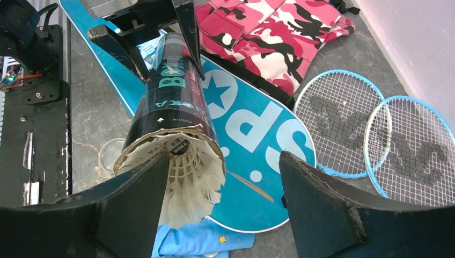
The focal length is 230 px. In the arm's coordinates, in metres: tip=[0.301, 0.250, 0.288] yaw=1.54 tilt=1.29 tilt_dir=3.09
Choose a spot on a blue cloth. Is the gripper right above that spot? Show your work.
Blue cloth: pixel (201, 238)
Going straight down, the gripper lands at: (223, 155)
Error right in the picture ≈ -0.019 m
Error up in the picture ≈ -0.060 m
Picture right, in the arm's axes = (cos(yaw), sin(yaw)) = (cos(1.54), sin(1.54)) = (0.031, 1.000)
Picture up, in the arm's axes = (-sin(yaw), cos(yaw)) = (-1.000, 0.031)
Move = error right · picture right + error up · picture up = -0.019 · (0.031, 1.000) + (-0.060) · (-1.000, 0.031) = (0.059, -0.021) m
Goal = tip + move = (0.301, 0.250) + (0.059, -0.021) = (0.360, 0.229) m
Distance to move = √(0.059² + (-0.021)²) = 0.063 m
Lined up (within 0.02 m)? 0.063 ≥ 0.02, so no
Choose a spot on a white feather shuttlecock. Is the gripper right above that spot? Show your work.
White feather shuttlecock: pixel (196, 179)
Going straight down, the gripper lands at: (223, 155)
Error right in the picture ≈ -0.018 m
Error up in the picture ≈ -0.012 m
Picture right, in the arm's axes = (cos(yaw), sin(yaw)) = (cos(1.54), sin(1.54)) = (0.031, 1.000)
Picture up, in the arm's axes = (-sin(yaw), cos(yaw)) = (-1.000, 0.031)
Move = error right · picture right + error up · picture up = -0.018 · (0.031, 1.000) + (-0.012) · (-1.000, 0.031) = (0.011, -0.018) m
Goal = tip + move = (0.301, 0.250) + (0.011, -0.018) = (0.312, 0.232) m
Distance to move = √(0.011² + (-0.018)²) = 0.021 m
Lined up (within 0.02 m)? 0.021 ≥ 0.02, so no
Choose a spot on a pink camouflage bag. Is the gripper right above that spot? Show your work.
Pink camouflage bag: pixel (266, 34)
Going straight down, the gripper lands at: (223, 155)
Error right in the picture ≈ 0.104 m
Error up in the picture ≈ 0.343 m
Picture right, in the arm's axes = (cos(yaw), sin(yaw)) = (cos(1.54), sin(1.54)) = (0.031, 1.000)
Picture up, in the arm's axes = (-sin(yaw), cos(yaw)) = (-1.000, 0.031)
Move = error right · picture right + error up · picture up = 0.104 · (0.031, 1.000) + 0.343 · (-1.000, 0.031) = (-0.340, 0.115) m
Goal = tip + move = (0.301, 0.250) + (-0.340, 0.115) = (-0.039, 0.365) m
Distance to move = √((-0.340)² + 0.115²) = 0.359 m
Lined up (within 0.02 m)? 0.359 ≥ 0.02, so no
